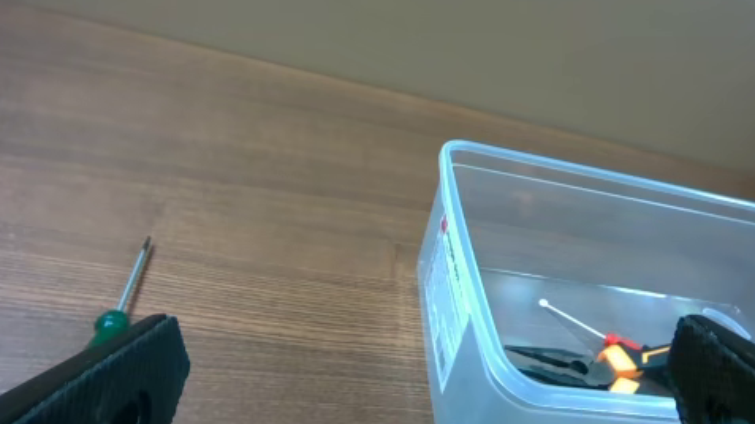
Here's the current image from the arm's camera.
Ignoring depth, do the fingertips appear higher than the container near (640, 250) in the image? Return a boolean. False.
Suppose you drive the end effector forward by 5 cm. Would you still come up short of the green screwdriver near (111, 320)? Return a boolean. True
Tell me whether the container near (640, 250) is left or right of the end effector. Right.
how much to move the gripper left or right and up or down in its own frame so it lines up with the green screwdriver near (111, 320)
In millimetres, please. 160 mm to the left / 113 mm down.
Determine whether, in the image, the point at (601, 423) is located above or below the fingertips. Below.
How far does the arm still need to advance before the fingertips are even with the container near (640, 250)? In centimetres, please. 25.4 cm.
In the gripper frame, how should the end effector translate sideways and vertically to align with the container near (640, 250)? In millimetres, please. 161 mm to the right / 166 mm down.
